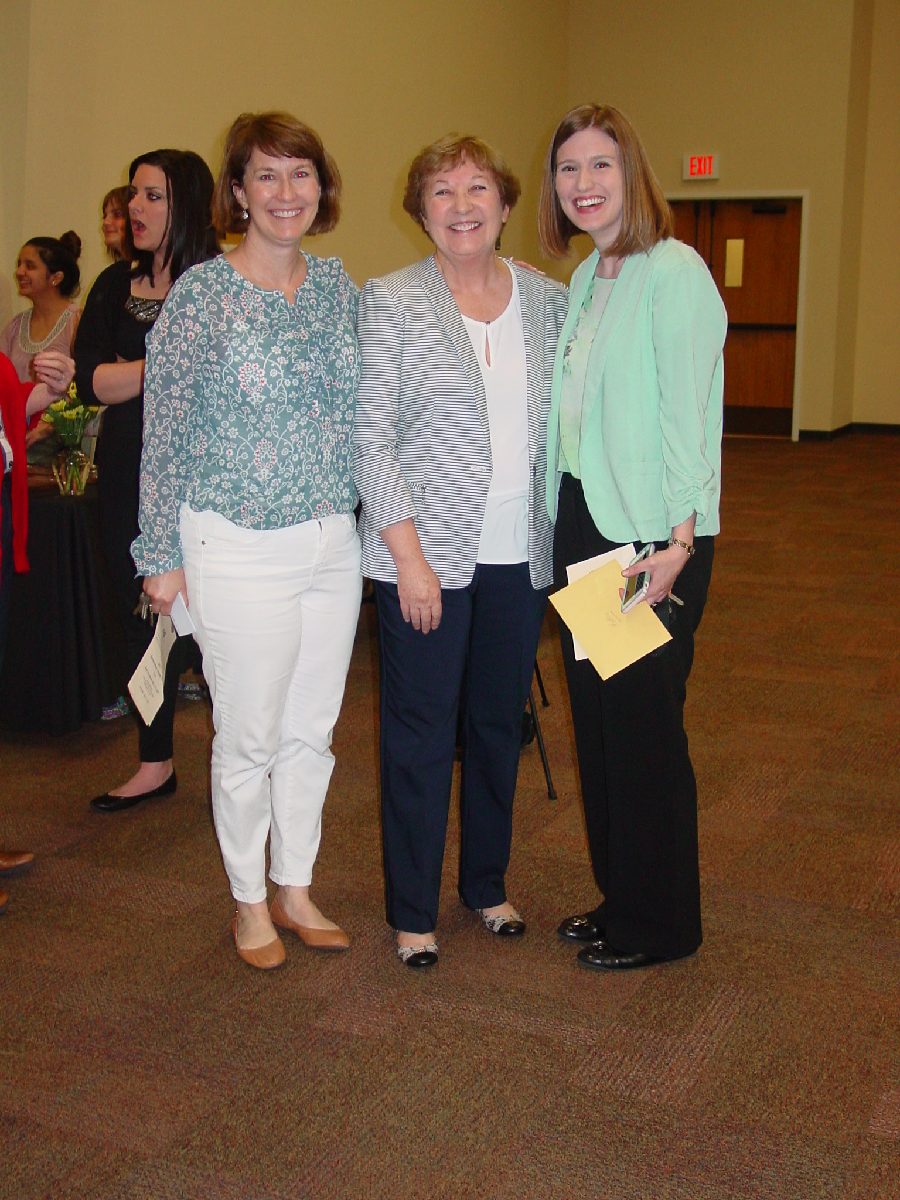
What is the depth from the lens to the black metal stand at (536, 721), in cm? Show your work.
Edges: (535, 659), (555, 800)
Actual size across the view ≈ 39.3 cm
Size in pixels = √((555 − 535)² + (800 − 659)²) = 142 px
Focal length ≈ 1190 px
Depth = focal length × actual size / size in pixels = 1190 × 39.3 / 142 = 329.3 cm
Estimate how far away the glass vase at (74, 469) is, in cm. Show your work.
Edges: (71, 448), (71, 495)
Actual size across the view ≈ 15.1 cm
Size in pixels = 495 − 448 = 47 px
Depth = focal length × actual size / size in pixels = 1190 × 15.1 / 47 = 382.3 cm
